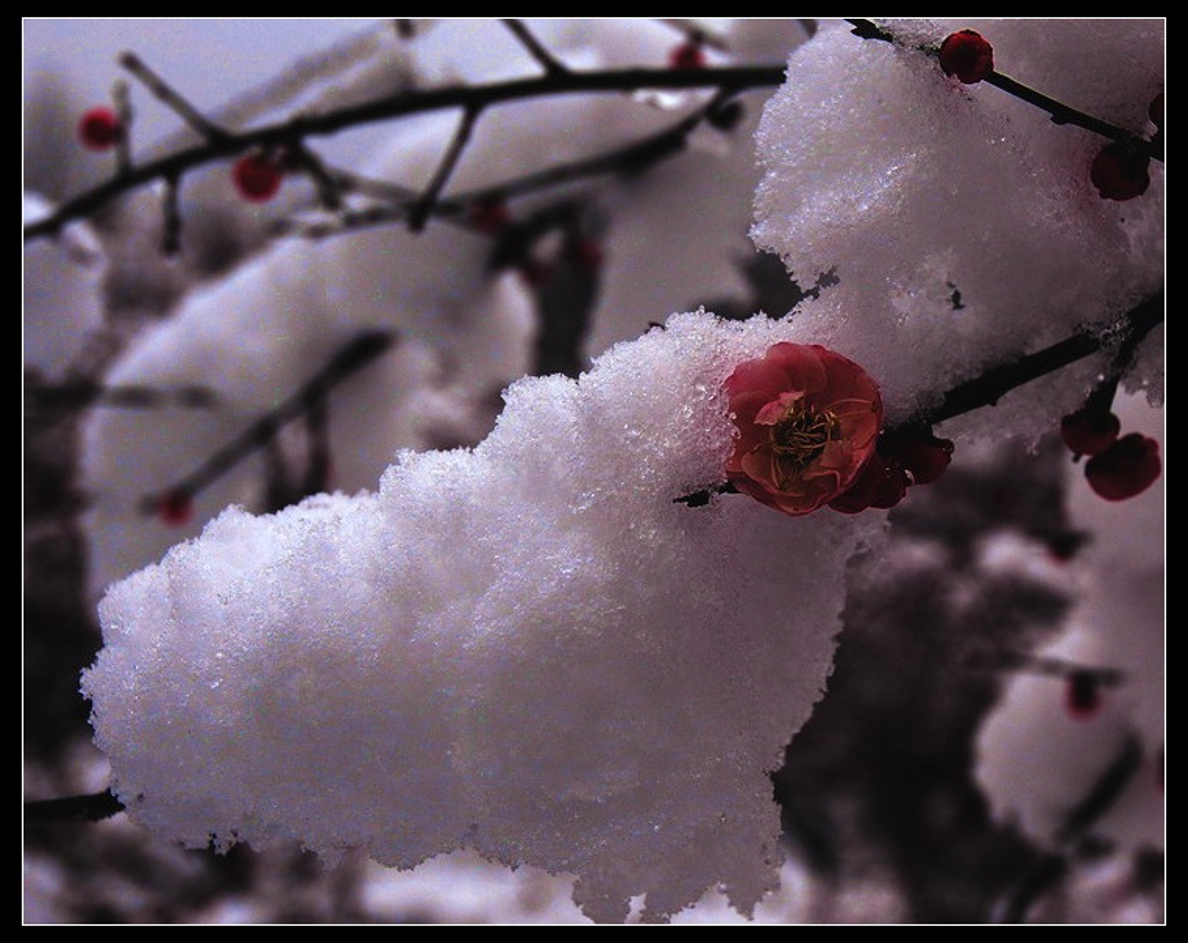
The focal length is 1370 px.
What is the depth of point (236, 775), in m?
0.235
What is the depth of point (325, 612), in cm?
23.0
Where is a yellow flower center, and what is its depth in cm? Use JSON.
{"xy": [800, 441], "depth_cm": 20.7}
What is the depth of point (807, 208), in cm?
22.7
